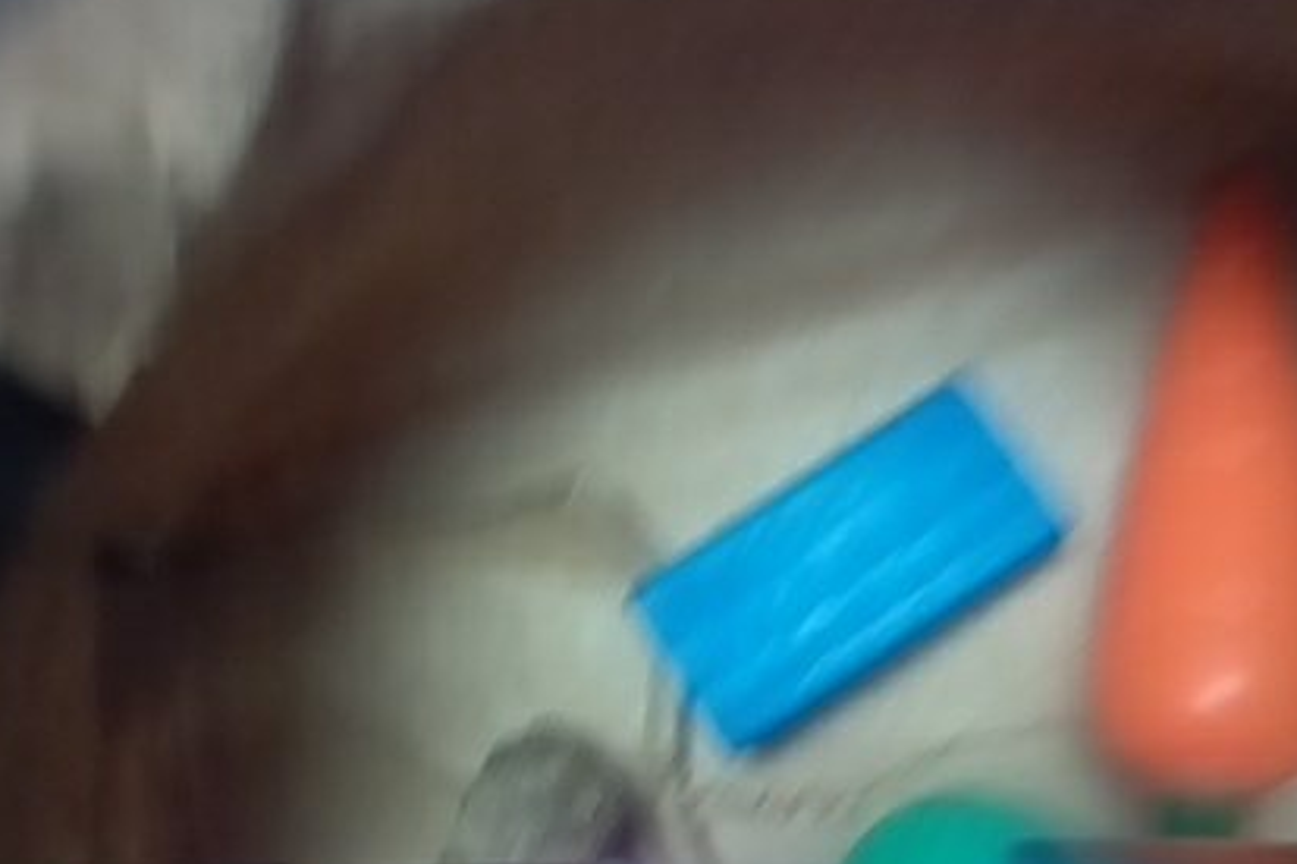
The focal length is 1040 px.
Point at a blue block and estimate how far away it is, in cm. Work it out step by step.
Location: (849, 560)
Edge pixels: (679, 681), (1019, 461)
Size in pixels = √((1019 − 679)² + (681 − 461)²) = 405 px
True size ≈ 6.0 cm
Depth = focal length × true size / size in pixels = 1040 × 6.0 / 405 = 15.4 cm
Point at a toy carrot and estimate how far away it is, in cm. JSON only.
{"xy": [1223, 507], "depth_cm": 13.8}
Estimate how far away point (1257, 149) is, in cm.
15.7
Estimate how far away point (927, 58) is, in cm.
13.6
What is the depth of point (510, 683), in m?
0.17
